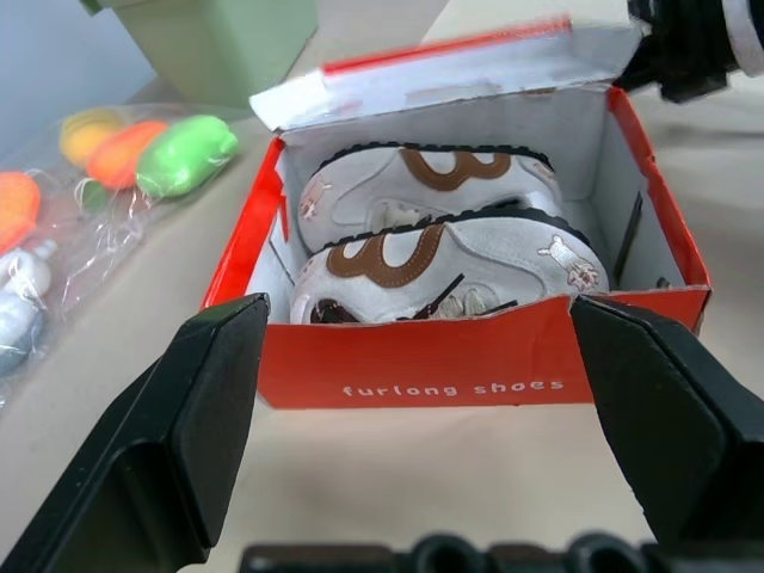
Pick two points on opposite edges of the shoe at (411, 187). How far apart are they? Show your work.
Physical span ~ 14.3 cm
Edge pixels: (298, 204), (550, 167)
Span in the image = sqrt((550 - 298)**2 + (204 - 167)**2) = 255 px
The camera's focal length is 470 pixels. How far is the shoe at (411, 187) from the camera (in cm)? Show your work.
Distance from the camera = focal length * physical span / span in the image = 470 * 14.3 / 255 = 26.4 cm
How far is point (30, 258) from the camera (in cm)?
34.0
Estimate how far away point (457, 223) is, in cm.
21.8
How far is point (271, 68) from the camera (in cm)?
49.1
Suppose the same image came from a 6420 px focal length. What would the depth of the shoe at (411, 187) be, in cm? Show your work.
Distance from the camera = focal length * physical span / span in the image = 6420 * 14.3 / 255 = 360.0 cm
